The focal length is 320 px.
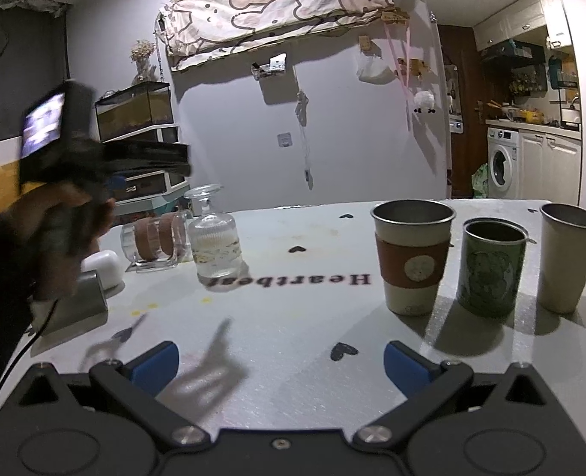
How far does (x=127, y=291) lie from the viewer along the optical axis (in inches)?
17.42

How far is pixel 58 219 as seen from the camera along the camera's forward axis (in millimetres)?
195

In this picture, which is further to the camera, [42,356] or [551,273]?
[42,356]

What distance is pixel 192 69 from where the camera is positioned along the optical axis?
4.024 feet

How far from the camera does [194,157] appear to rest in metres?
1.390

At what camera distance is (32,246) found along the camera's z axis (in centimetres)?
18.1

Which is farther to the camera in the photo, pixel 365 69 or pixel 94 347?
pixel 365 69

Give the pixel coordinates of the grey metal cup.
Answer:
(77, 302)

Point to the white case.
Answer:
[103, 267]

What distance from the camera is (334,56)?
112.2 cm

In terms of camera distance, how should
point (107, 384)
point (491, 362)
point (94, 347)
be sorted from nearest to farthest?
point (107, 384), point (491, 362), point (94, 347)

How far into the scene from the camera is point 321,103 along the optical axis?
120.9 centimetres

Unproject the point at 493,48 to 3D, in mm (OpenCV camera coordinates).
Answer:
(1946, -1891, 2223)

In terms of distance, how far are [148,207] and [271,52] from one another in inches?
31.59

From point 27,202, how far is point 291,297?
297 millimetres

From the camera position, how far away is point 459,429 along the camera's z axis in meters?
0.049

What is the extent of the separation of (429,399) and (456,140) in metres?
3.476

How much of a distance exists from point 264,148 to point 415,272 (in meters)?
1.148

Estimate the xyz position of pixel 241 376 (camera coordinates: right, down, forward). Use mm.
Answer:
(-44, 120, 256)
